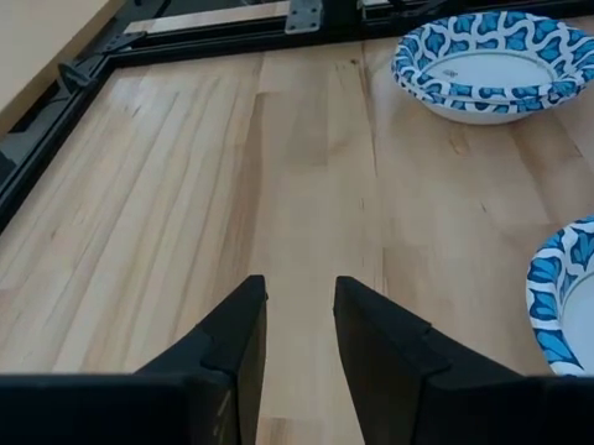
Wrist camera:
Identify the one closer to the camera: the spot at pixel x=452, y=165 or the spot at pixel x=113, y=340. -> The spot at pixel x=113, y=340
I need to know which is nearer the camera, the spot at pixel x=390, y=422 or the spot at pixel x=511, y=239. -> The spot at pixel x=390, y=422
Say the depth of the spot at pixel x=536, y=20. Round it. -> ~46 cm
I want to know how far the spot at pixel x=406, y=183 is from the camera. Round it. -> ~38 cm
please estimate depth for the spot at pixel x=514, y=172
Round it. -> ~38 cm
